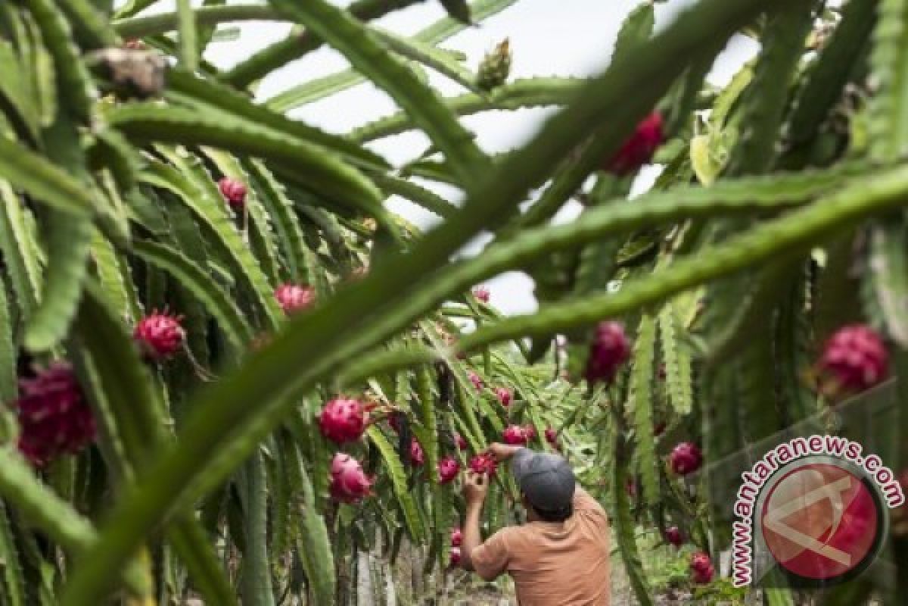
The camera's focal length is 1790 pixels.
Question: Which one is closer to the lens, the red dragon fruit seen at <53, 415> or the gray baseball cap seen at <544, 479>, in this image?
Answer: In this photo, of the red dragon fruit seen at <53, 415> and the gray baseball cap seen at <544, 479>, the one closer to the camera is the red dragon fruit.

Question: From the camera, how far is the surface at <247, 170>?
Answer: The estimated depth of the surface at <247, 170> from the camera is 9.6 ft.

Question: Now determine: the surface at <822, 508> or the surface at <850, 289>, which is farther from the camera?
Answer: Given the surface at <822, 508> and the surface at <850, 289>, the farther one from the lens is the surface at <822, 508>.

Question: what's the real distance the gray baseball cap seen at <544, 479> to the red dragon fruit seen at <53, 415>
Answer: The straight-line distance between the gray baseball cap seen at <544, 479> and the red dragon fruit seen at <53, 415> is 9.1 ft.

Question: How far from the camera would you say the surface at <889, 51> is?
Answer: Looking through the camera, the surface at <889, 51> is about 5.8 ft away.

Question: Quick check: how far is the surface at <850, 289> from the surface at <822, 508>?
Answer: The 3D distance between the surface at <850, 289> and the surface at <822, 508> comes to 2.0 ft.

